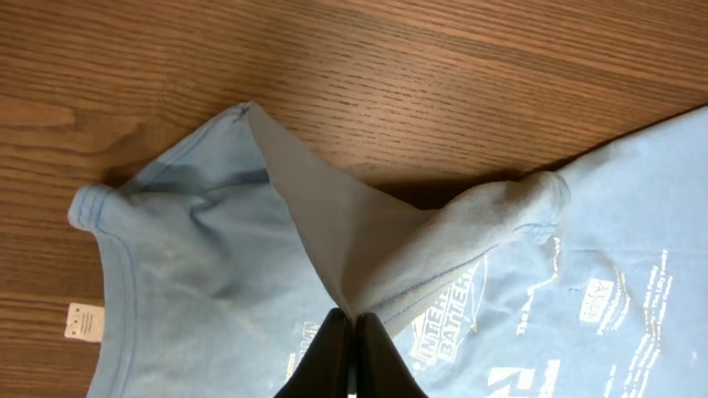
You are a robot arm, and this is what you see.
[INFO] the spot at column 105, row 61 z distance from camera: 8.2 in
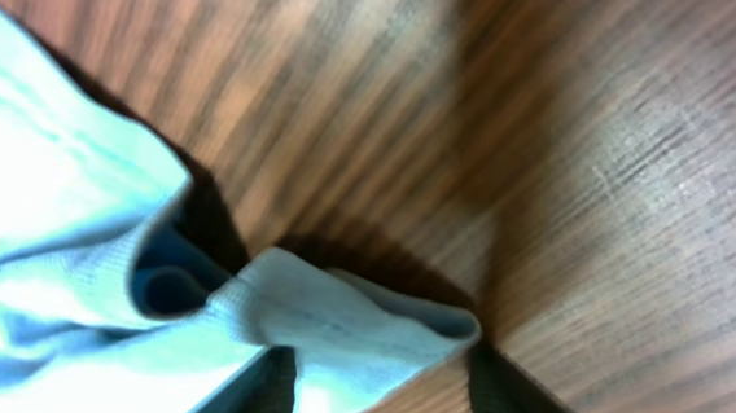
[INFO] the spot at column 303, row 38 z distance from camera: 2.5 in
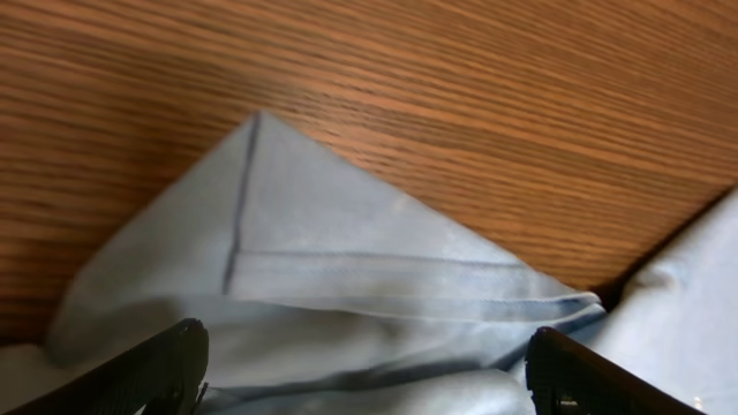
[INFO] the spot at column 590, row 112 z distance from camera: 6.9 in
